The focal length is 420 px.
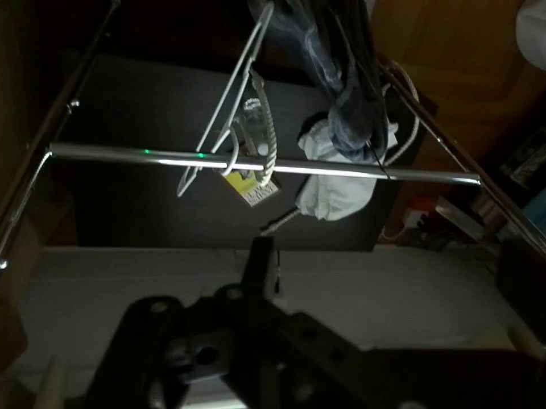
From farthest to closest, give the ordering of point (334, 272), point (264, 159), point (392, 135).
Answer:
point (334, 272)
point (392, 135)
point (264, 159)

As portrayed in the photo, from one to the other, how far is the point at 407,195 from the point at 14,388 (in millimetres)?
1567

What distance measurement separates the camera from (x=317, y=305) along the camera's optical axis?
163.9cm

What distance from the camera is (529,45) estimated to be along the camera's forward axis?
145.3 cm

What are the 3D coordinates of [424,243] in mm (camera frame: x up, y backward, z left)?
(-200, -2058, -765)

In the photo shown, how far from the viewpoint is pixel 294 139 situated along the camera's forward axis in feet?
3.61

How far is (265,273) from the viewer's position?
130 millimetres

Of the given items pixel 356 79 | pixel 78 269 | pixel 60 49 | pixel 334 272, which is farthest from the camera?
pixel 334 272

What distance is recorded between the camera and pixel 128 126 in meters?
1.00

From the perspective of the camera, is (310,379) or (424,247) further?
(424,247)

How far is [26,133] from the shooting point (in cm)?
105.9

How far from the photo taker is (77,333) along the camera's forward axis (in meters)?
1.37

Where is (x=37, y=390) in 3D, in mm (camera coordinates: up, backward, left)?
(-466, -1093, 586)

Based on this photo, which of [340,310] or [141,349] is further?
[340,310]

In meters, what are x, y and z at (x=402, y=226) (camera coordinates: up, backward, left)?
(-0.107, -2.000, -0.635)

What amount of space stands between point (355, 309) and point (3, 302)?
1.16 m

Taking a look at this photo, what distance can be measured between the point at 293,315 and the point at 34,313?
61.93 inches

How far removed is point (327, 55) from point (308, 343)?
24.85 inches

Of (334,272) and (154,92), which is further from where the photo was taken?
(334,272)

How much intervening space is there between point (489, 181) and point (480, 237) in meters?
1.31

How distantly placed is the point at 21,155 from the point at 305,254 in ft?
3.88

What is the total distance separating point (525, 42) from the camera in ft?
4.79

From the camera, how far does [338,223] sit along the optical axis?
1.35 meters
